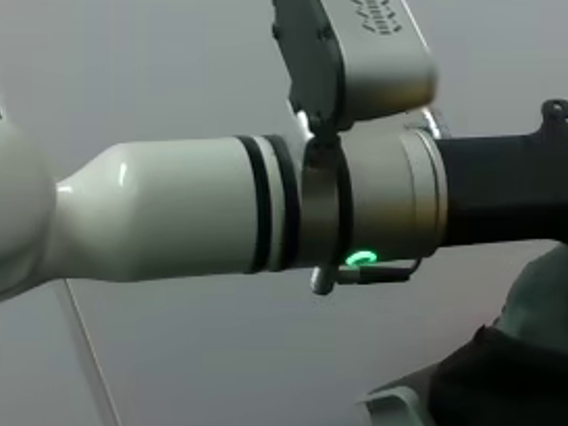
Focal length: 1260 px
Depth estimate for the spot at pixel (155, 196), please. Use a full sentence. Measured from the camera, the spot at pixel (155, 196) is 43 cm away.
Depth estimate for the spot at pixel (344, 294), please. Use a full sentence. Measured from the camera, the spot at pixel (344, 294) is 77 cm away.
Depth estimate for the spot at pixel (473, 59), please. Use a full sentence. Measured from the camera, the spot at pixel (473, 59) is 83 cm away.
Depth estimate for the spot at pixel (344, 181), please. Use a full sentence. Measured from the camera, the spot at pixel (344, 181) is 45 cm away.
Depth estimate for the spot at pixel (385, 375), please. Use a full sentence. Measured from the camera, the spot at pixel (385, 375) is 77 cm away.
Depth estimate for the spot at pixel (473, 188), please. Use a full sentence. Measured from the camera, the spot at pixel (473, 188) is 47 cm away.
